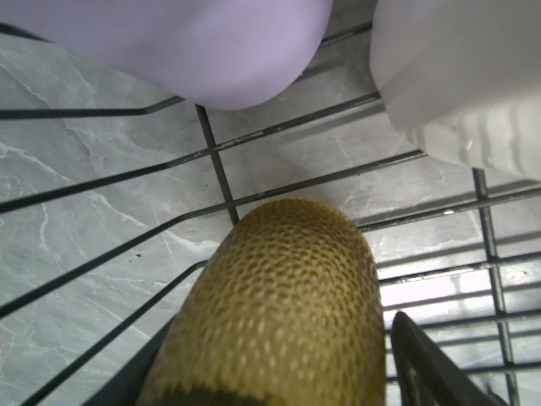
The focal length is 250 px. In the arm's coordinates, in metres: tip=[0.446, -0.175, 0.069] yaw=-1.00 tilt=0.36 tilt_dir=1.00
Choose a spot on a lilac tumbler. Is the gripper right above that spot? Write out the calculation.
Lilac tumbler: pixel (180, 21)
Where the gripper would land: (304, 263)
Error right in the picture ≈ -0.015 m
Error up in the picture ≈ 0.086 m
Picture right, in the arm's axes = (cos(yaw), sin(yaw)) = (cos(-1.00), sin(-1.00)) = (0.540, -0.841)
Picture up, in the arm's axes = (-sin(yaw), cos(yaw)) = (0.841, 0.540)
Move = error right × picture right + error up × picture up = -0.015 × (0.540, -0.841) + 0.086 × (0.841, 0.540) = (0.064, 0.059) m
New position = tip + move = (0.446, -0.175) + (0.064, 0.059) = (0.510, -0.116) m
Length of the move = √(0.064² + 0.059²) = 0.087 m
Lined up (within 0.02 m)? 0.087 ≥ 0.02, so no
